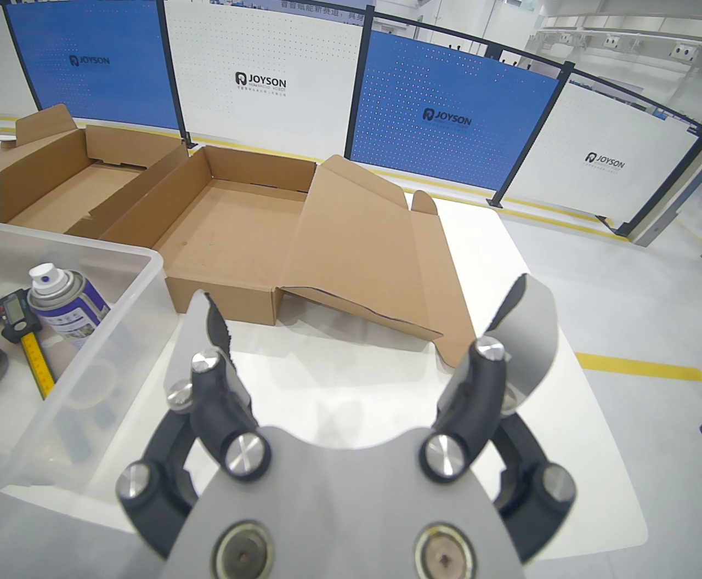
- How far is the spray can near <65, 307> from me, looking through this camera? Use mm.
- 195 mm
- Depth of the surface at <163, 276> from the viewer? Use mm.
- 245 mm
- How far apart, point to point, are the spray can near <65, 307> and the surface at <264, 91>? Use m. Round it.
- 2.49 m
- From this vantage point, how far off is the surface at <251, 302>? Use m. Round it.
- 0.29 m
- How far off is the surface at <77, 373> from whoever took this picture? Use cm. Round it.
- 17 cm
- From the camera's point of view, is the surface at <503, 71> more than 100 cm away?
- Yes
